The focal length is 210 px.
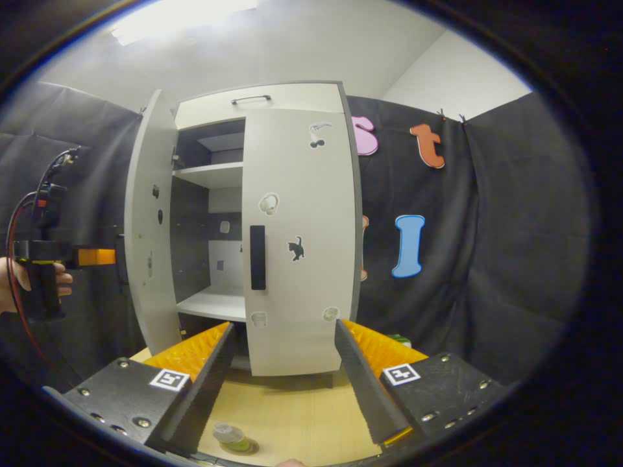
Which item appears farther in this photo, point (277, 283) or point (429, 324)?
point (429, 324)

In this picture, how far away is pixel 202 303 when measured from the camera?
55.0 cm

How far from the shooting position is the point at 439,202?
868 mm

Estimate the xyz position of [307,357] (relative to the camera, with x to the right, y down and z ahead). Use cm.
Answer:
(0.3, 34.3, 42.9)

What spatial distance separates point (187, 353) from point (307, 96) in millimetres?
662

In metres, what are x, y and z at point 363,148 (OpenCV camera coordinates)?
(0.239, -0.420, 0.834)

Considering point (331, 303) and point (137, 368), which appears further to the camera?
point (331, 303)

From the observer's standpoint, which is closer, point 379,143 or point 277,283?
point 277,283

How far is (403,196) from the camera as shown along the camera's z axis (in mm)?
860

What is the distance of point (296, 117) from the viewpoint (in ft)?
1.335

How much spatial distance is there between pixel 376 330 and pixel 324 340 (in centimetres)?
62.9

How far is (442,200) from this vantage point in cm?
86.8

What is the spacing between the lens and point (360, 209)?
0.450 m

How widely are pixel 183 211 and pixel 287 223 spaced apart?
1.260 ft

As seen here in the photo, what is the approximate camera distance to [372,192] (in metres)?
0.852

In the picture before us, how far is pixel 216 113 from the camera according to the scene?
1.542 feet

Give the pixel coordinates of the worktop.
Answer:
(293, 415)

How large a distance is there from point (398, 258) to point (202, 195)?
34.67 inches
